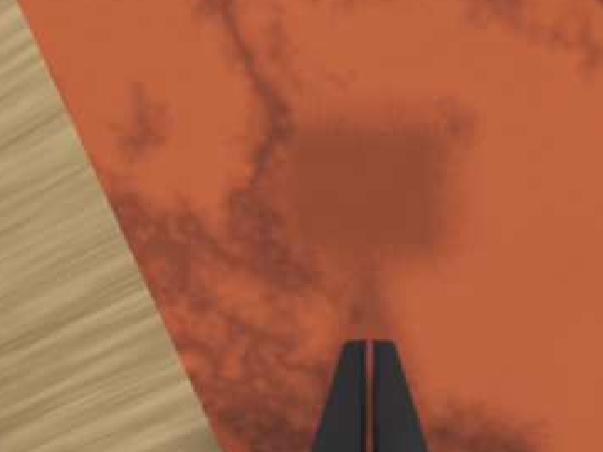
Q: Depth order question: does the point at (172, 268) come after the point at (296, 52) going away from the camera?
A: Yes.
Q: Judging from the image, how far is the point at (414, 288) from the point at (296, 52)?
A: 8.9 cm
Q: How far is the point at (536, 404) from me, looking through this camera?
A: It's about 24.2 cm away.
Q: What's the camera's distance to the point at (414, 288)?
A: Maybe 24.0 cm.
Q: Estimate the camera's range to the point at (420, 274).
A: Depth: 23.7 cm.
Q: The point at (420, 274) is how far from the point at (536, 404)?
A: I get 6.5 cm.
